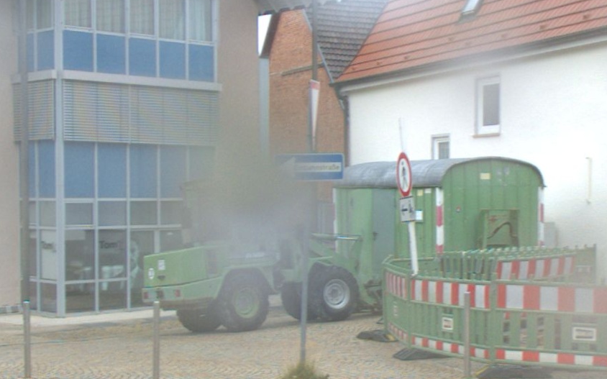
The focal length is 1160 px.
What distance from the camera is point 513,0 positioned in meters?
25.6

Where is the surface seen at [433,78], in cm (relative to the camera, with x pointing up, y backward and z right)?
(246, -2715, 303)

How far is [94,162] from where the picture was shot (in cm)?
3164

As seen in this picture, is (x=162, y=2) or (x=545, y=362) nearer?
(x=545, y=362)

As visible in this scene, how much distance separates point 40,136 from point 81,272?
726 centimetres

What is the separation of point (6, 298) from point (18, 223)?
1.96 metres

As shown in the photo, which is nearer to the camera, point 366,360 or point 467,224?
point 366,360

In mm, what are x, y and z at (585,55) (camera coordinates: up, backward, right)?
(2444, -21921, 5376)

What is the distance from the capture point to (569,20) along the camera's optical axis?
74.4 feet

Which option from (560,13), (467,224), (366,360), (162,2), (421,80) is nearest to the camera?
(366,360)

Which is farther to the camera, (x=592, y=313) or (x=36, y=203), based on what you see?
(x=36, y=203)

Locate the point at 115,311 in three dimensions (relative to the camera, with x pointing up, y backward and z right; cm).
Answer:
(-318, -3196, -511)

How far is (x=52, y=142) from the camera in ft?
103

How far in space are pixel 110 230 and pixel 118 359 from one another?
1592 cm

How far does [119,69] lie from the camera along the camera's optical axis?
3216 cm

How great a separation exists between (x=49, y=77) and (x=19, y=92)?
1860 mm

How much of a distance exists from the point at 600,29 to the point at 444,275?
6.97 m

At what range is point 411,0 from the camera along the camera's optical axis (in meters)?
31.0

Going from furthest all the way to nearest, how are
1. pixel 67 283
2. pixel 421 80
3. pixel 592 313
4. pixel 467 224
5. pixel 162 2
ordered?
pixel 162 2
pixel 67 283
pixel 421 80
pixel 467 224
pixel 592 313

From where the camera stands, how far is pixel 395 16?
1231 inches

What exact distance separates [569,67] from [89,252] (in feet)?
64.3

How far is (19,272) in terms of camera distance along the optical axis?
107 ft

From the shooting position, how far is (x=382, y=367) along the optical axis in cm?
1431
